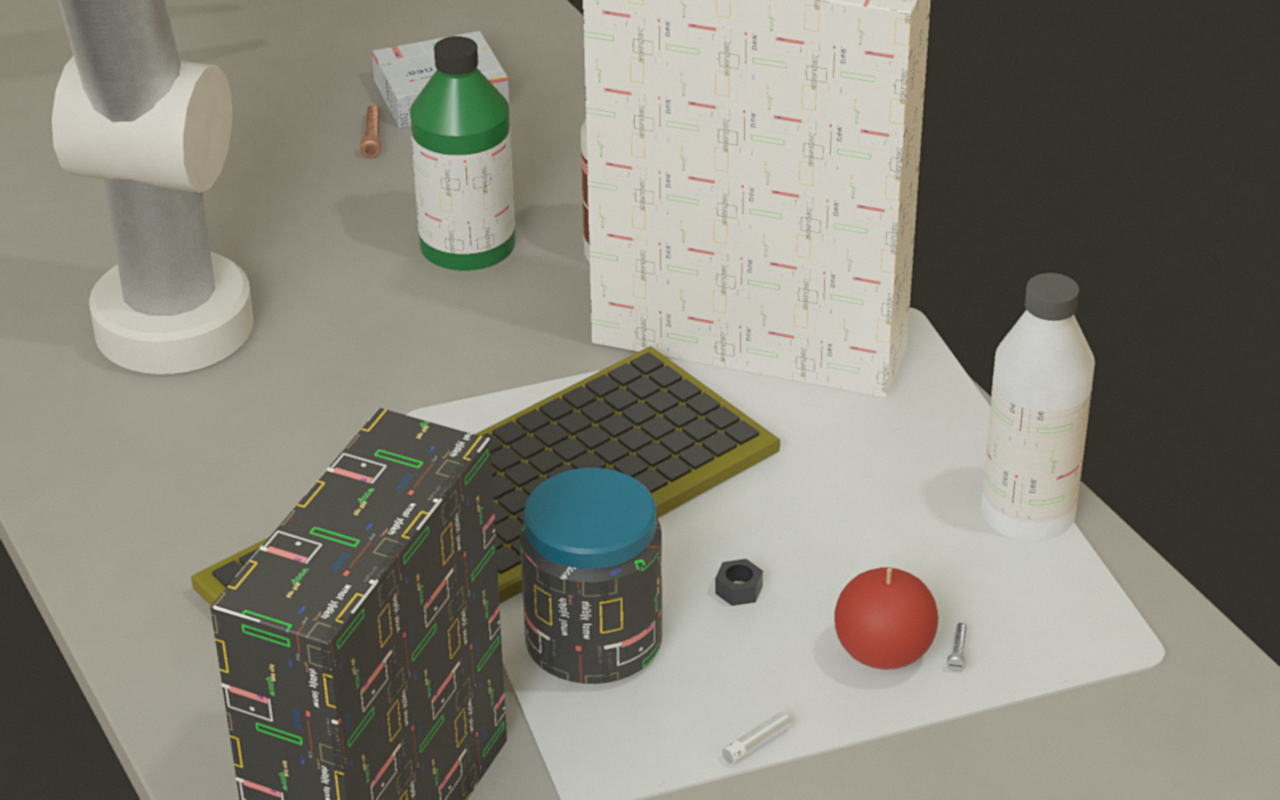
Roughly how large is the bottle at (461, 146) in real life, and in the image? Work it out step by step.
Actual size: about 16.9 cm
Edge pixels: (455, 36), (468, 270)
Size in pixels = sqrt((468 - 455)^2 + (270 - 36)^2) = 234 px
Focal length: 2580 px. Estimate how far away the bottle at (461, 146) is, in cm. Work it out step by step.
Distance = focal length * actual size / size in pixels = 2580 * 16.9 / 234 = 186.3 cm
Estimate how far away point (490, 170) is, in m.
1.77
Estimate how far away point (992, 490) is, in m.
1.58
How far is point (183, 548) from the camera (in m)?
1.59
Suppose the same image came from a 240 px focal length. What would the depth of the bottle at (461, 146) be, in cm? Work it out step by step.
Distance = focal length * actual size / size in pixels = 240 * 16.9 / 234 = 17.3 cm
